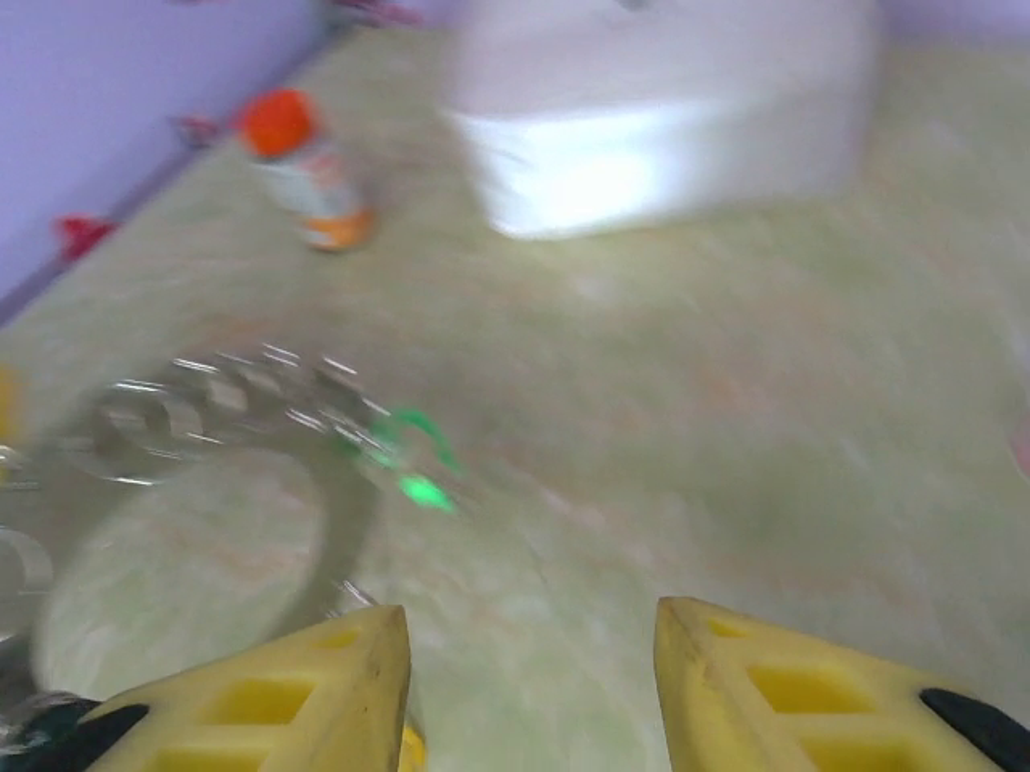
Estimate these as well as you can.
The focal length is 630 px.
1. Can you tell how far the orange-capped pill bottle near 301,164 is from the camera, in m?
0.424
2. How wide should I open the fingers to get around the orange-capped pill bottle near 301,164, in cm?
5.6
